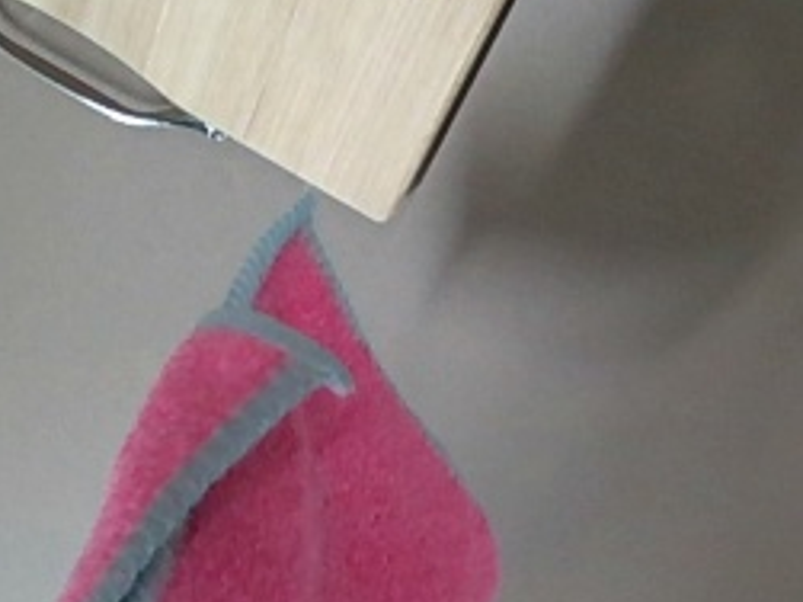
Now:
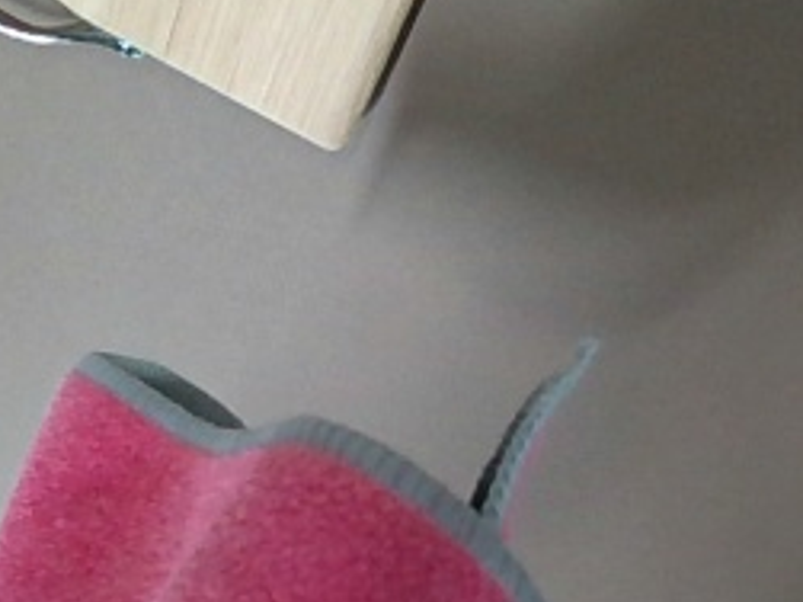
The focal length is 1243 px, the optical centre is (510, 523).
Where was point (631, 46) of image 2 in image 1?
[634, 144]
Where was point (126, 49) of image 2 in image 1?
[211, 132]
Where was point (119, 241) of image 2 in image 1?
[190, 295]
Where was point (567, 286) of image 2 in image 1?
[575, 345]
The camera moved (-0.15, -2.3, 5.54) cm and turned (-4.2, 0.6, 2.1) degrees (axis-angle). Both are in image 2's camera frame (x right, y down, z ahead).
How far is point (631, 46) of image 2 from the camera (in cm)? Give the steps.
Same point in image 1: (634, 144)
Lens distortion: small
Corrected for the turn = (634, 144) rotated by (4.2, -0.6, -2.1) degrees = (608, 38)
Shift in x = 608 - 631 = -23 px
Pixels from centre = 608 - 510 = 98 px
Depth = (focal length · move right - pixels from centre · move ahead) / shift = (1243 · (-0.15) - 98 · 5.54) / (-23) = (-186.45 - 542.92) / (-23) = -729.37 / (-23) = 31.7 cm
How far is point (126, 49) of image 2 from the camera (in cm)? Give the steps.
Same point in image 1: (211, 132)
Lens distortion: small
Corrected for the turn = (211, 132) rotated by (4.2, -0.6, -2.1) degrees = (173, 40)
Shift in x = 173 - 126 = 47 px
Pixels from centre = 173 - 510 = -337 px
Depth = (focal length · move right - pixels from centre · move ahead) / shift = (1243 · (-0.15) - (-337) · 5.54) / 47 = (-186.45 - (-1866.98)) / 47 = 1680.53 / 47 = 35.8 cm
